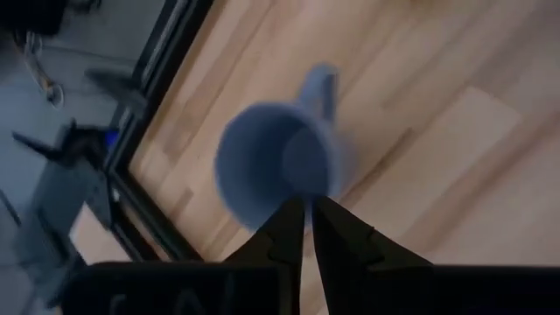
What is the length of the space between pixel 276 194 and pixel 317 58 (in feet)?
0.426

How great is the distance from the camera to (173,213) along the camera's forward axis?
341 mm

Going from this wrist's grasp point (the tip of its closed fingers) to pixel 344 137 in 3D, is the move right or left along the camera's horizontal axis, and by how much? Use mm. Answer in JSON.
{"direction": "right", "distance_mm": 46}

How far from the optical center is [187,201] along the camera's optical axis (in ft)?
1.085

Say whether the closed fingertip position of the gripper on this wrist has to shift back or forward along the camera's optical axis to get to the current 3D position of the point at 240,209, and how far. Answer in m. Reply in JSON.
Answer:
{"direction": "forward", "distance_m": 0.097}

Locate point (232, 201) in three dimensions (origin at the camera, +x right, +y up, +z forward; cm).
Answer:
(-3.6, -3.0, 20.6)

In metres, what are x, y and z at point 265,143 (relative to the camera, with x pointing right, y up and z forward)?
(-0.014, 0.014, 0.242)

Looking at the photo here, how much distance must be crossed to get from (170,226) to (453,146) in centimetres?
31.0

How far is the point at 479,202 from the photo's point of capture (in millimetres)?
214

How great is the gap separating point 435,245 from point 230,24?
28.4cm

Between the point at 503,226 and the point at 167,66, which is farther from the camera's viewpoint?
the point at 167,66

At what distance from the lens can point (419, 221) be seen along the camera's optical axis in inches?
9.14

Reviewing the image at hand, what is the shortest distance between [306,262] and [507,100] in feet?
0.697

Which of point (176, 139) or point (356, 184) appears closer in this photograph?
point (356, 184)

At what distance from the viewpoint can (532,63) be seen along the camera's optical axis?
0.196 metres

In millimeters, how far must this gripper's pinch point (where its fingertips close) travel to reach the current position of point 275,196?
140

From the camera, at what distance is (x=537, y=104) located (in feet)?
0.641

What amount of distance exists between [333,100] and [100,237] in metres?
0.372

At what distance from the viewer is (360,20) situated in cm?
24.2

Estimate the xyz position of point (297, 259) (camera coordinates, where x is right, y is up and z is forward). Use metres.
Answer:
(0.004, -0.025, 0.070)

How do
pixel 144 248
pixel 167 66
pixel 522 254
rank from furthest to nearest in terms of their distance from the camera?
pixel 144 248, pixel 167 66, pixel 522 254

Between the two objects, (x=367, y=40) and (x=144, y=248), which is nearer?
(x=367, y=40)

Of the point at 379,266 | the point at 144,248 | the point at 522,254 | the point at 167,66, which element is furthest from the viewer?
the point at 144,248

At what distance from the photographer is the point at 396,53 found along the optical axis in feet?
0.761

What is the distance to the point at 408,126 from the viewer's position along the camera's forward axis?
232 mm

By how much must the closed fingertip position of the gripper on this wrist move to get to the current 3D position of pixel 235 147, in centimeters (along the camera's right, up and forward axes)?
(-4.5, 2.9, 10.2)

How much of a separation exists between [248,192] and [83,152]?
31.9 centimetres
